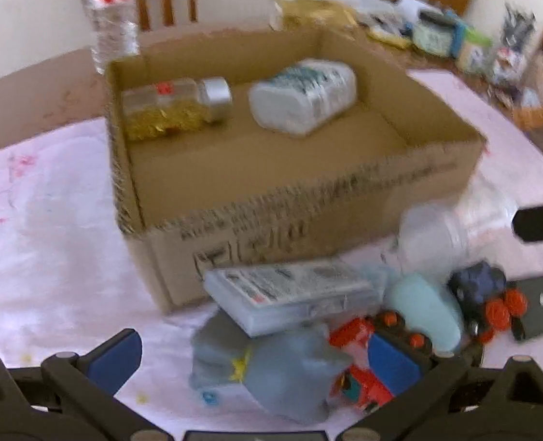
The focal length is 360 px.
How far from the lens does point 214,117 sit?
0.306 meters

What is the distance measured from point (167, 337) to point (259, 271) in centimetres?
6.8

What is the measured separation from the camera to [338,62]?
38.0 cm

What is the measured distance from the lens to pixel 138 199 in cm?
25.2

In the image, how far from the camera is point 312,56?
402 mm

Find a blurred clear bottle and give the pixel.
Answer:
(448, 227)

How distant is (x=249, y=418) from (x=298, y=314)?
0.068 metres

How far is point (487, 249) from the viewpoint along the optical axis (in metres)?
0.262

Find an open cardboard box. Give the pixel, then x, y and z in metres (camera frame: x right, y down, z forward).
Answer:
(308,208), at (0.020, -0.006, 0.192)

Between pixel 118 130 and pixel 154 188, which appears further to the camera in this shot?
pixel 154 188

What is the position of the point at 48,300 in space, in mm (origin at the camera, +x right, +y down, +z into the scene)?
(-149, 52, 203)

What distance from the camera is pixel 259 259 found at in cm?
20.8

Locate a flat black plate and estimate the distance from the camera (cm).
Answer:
[541, 304], 21.8 cm

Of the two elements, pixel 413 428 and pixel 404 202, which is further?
pixel 404 202

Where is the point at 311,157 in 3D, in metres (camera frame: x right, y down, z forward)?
(0.033, -0.052, 0.291)

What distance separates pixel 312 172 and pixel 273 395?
6.98 inches

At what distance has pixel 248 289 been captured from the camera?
17.2 centimetres

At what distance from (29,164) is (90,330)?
20.7 cm

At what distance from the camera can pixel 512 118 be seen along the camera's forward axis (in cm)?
41.2

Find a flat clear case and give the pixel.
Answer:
(288, 292)

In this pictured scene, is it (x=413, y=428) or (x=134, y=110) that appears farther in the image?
(x=134, y=110)

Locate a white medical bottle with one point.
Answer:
(302, 95)

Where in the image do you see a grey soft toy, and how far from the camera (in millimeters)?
(273, 368), 152 millimeters
